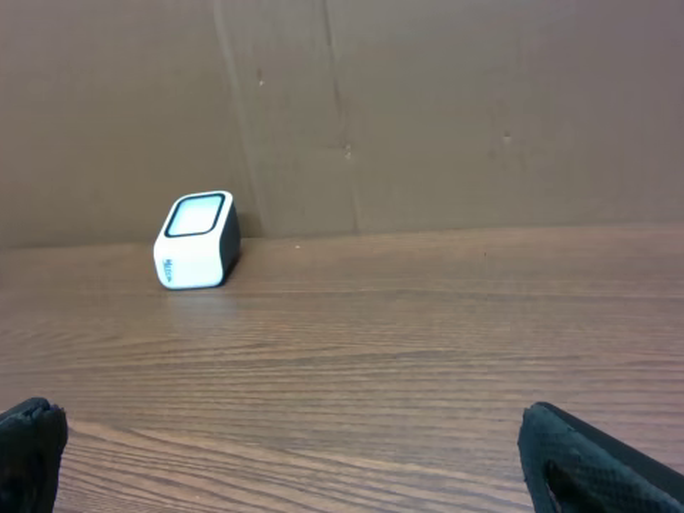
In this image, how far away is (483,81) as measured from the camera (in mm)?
540

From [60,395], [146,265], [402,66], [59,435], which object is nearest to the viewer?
[59,435]

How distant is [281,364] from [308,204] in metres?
0.300

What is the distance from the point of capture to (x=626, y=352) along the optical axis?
14.81 inches

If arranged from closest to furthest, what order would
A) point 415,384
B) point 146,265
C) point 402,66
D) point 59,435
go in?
point 59,435
point 415,384
point 402,66
point 146,265

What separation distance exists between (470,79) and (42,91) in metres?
0.639

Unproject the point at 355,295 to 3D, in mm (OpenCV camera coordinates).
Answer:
(14, 43, 509)

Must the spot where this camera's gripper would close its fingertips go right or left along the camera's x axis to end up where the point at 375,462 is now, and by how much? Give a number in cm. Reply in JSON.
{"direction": "right", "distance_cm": 3.0}

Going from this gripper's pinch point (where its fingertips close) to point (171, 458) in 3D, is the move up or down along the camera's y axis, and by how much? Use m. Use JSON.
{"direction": "down", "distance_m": 0.115}

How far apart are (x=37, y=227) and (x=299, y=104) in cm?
57.9

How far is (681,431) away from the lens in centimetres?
30.6

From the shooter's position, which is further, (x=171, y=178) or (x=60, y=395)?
(x=171, y=178)

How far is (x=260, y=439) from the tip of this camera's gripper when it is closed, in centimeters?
26.9

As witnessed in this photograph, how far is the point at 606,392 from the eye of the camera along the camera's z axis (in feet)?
1.119

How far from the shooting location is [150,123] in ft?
2.181

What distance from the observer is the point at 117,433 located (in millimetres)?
361

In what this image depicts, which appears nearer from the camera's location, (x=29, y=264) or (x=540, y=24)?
(x=540, y=24)

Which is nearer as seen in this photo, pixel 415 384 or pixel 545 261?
pixel 415 384

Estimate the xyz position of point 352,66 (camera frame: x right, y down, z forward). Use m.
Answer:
(0.012, -0.232, 0.564)

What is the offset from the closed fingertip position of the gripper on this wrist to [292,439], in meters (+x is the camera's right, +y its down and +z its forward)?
(-0.028, 0.100, 0.242)

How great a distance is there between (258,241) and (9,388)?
14.26 inches

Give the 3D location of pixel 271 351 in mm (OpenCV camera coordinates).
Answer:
(-68, 90, 436)

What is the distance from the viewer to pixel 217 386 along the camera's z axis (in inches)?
15.74

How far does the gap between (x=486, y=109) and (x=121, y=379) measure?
1.619 feet

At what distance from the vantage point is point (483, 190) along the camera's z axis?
59.6cm

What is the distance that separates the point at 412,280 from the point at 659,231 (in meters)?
0.282

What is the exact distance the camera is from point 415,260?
0.563m
